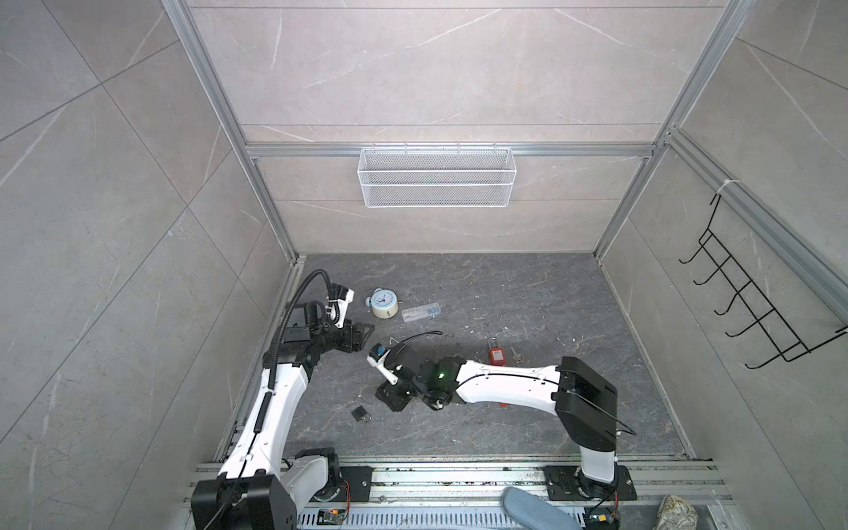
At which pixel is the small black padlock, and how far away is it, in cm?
(359, 413), 85.9 cm
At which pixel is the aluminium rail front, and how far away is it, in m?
(406, 479), 1.079 m
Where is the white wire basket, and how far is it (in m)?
(386, 184), 1.012 m
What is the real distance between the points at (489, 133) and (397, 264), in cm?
54.9
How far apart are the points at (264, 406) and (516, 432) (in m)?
0.620
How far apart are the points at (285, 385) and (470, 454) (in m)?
0.512
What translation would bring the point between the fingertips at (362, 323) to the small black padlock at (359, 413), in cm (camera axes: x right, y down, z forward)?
-1.6, 24.3, 4.1
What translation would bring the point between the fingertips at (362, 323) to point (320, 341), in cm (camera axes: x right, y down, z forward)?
-5.2, 1.5, -15.6
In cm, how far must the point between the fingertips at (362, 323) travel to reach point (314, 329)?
17.5
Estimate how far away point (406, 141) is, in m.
0.932
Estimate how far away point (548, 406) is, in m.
0.478
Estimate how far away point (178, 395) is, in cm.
72.0
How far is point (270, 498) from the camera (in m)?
0.379
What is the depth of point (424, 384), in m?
0.621
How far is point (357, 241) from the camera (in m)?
1.226
